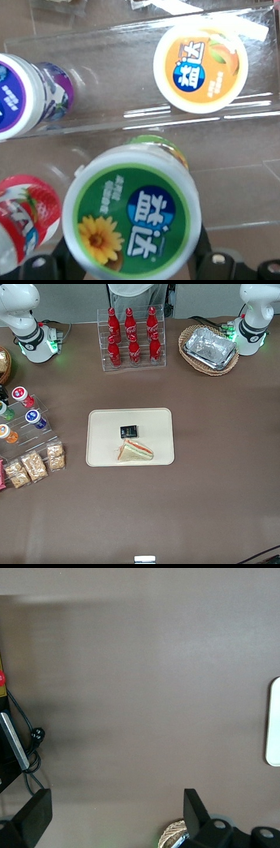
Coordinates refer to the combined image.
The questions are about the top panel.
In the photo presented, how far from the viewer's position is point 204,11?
1.055 ft

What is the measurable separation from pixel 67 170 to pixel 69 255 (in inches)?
6.25

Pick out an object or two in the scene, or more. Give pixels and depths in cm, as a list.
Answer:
- green gum (132, 216): 12.3 cm

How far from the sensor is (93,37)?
345mm

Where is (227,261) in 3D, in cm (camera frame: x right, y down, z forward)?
(2.9, 4.0, 10.4)

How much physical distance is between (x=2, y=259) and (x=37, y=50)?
26.8 centimetres

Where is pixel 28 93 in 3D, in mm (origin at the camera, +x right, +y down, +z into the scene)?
(-68, -29, 192)

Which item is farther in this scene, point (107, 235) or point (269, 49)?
point (269, 49)

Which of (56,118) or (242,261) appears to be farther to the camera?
(56,118)

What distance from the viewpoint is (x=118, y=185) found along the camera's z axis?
12.2 cm

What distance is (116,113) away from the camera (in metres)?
0.355

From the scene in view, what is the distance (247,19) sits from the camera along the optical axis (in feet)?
1.034

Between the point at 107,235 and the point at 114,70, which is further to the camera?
the point at 114,70

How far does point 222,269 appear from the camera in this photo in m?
0.100

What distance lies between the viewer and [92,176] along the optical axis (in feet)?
0.402

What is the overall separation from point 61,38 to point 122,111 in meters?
0.107

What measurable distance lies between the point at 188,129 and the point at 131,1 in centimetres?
17.2

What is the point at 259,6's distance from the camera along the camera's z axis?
1.012 feet
